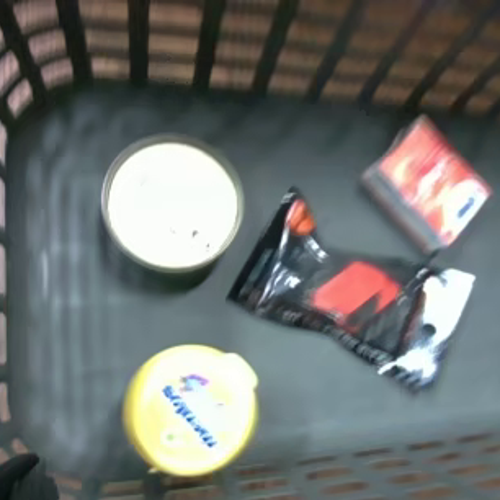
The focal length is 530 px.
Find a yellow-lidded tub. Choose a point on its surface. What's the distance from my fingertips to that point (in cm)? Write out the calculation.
Where the fingertips would meet: pixel (312, 483), depth ≈ 9.5 cm
Yellow-lidded tub: pixel (191, 410), depth ≈ 22.4 cm
Ahead = object depth - fingertip depth = 22.4 - 9.5 = 12.9 cm
Right of the fingertips ≈ -5.2 cm
Down from the fingertips ≈ 1.5 cm
Distance = √(ahead² + right² + down²) = √(12.9² + (-5.2)² + 1.5²) = 14.0 cm
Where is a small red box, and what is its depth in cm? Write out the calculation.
Pixel: (427, 188)
Edge pixels: (391, 147), (465, 228)
Size in pixels = √((465 - 391)² + (228 - 147)²) = 110 px
Actual size ≈ 7.4 cm
Depth = focal length · actual size / size in pixels = 530 · 7.4 / 110 = 35.7 cm
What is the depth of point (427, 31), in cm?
30.3
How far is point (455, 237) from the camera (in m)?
0.39
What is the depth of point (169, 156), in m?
0.30
